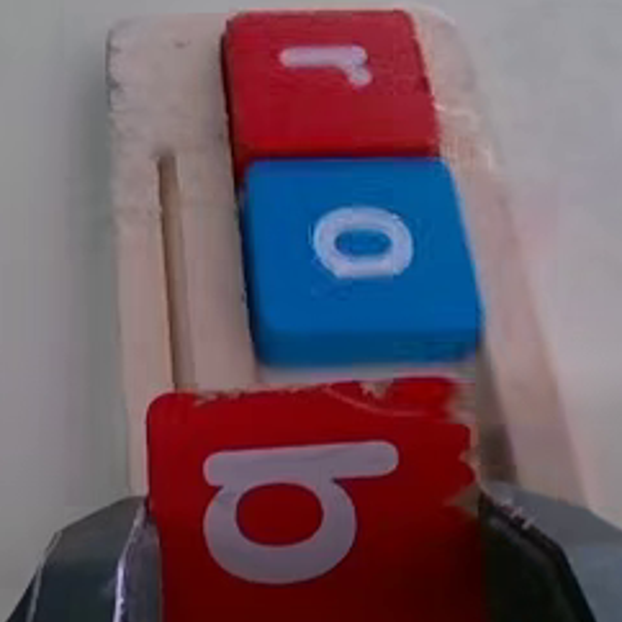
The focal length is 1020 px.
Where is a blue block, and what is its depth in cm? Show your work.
Position in the image: (358, 248)
Endpoints: (246, 265), (470, 256)
Apparent size = sqrt((470 - 246)**2 + (265 - 256)**2) = 224 px
Actual size ~ 3.2 cm
Depth = focal length * actual size / apparent size = 1020 * 3.2 / 224 = 14.6 cm
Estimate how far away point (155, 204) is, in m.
0.153
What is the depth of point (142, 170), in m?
0.156
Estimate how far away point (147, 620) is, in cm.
8.5
